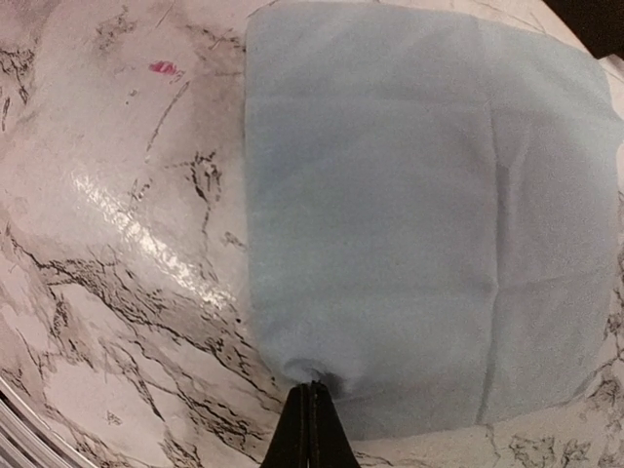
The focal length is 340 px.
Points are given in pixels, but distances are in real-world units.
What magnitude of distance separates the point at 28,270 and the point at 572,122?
197 mm

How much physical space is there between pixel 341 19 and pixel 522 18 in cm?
6.5

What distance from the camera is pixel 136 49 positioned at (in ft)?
0.28

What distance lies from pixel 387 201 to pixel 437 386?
0.201 feet

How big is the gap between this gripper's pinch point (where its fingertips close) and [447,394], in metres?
0.05

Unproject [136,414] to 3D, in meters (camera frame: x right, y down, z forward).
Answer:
(-0.058, 0.064, 0.096)

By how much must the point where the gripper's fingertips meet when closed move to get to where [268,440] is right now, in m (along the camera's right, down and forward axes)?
(-0.013, 0.017, 0.003)

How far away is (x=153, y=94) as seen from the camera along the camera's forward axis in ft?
0.28

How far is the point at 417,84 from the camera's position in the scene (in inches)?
3.38

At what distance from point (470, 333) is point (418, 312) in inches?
0.80

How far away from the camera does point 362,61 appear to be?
8.5cm

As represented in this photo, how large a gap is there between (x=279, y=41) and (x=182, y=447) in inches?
5.32

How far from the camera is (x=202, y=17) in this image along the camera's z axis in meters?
0.08

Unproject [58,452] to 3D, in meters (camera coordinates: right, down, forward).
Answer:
(-0.114, 0.102, 0.103)

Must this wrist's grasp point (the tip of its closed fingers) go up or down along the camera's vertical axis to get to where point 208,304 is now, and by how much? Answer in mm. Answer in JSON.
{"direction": "up", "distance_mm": 31}

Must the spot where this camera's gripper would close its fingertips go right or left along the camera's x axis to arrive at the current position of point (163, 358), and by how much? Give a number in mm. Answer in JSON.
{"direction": "left", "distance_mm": 45}

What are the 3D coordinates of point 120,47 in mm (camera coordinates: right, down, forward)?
(-58, -58, 84)

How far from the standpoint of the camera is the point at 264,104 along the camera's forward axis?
86 mm

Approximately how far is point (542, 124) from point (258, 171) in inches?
3.59

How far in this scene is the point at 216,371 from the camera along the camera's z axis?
94 millimetres

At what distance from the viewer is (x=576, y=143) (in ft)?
0.28

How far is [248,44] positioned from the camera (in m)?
0.09
